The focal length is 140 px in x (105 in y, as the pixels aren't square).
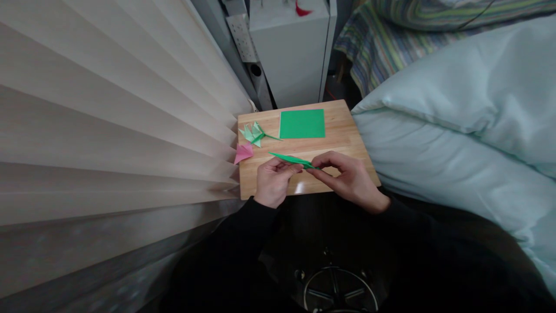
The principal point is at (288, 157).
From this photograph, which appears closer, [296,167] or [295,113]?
[296,167]

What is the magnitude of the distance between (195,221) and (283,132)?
0.393 metres

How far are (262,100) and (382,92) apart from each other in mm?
639

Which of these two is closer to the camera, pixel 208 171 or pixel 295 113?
pixel 208 171

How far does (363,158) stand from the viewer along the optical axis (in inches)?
16.06

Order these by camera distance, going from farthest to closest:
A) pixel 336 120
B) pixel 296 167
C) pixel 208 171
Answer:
pixel 336 120 > pixel 208 171 > pixel 296 167

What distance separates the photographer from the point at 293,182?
42.7cm

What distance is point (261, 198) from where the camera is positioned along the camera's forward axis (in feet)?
0.754

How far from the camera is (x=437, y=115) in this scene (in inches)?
11.40

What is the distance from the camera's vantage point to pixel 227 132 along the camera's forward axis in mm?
451

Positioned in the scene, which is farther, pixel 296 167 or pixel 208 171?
pixel 208 171

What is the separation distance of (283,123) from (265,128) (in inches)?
2.65

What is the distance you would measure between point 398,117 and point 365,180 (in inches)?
12.25

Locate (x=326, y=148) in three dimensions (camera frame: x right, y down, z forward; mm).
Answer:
(120, -39, 431)

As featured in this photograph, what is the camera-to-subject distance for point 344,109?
472 mm

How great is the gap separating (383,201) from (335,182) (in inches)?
3.09

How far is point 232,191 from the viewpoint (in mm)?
505

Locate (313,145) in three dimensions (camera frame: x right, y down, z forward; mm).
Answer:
(82, -55, 442)

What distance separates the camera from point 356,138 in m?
0.433

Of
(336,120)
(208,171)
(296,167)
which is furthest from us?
(336,120)

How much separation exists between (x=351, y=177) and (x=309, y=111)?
37.8 cm

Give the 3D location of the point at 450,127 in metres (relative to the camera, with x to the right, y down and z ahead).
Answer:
(0.346, -0.087, 0.294)

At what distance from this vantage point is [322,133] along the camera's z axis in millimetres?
454
